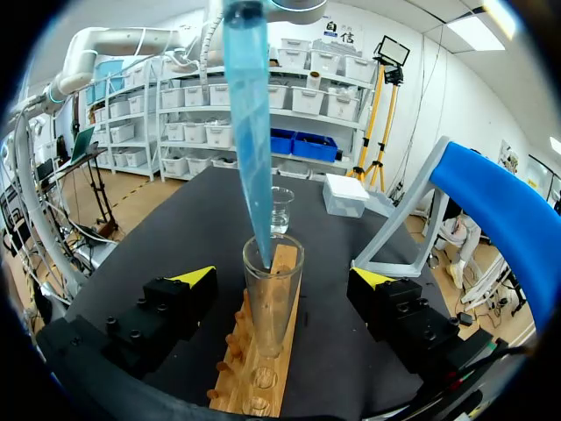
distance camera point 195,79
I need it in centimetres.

181.7 centimetres

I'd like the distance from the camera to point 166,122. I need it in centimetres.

206.2 centimetres

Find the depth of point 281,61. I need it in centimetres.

137.2 centimetres

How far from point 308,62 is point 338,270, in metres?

1.881 metres

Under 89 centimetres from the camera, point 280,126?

No

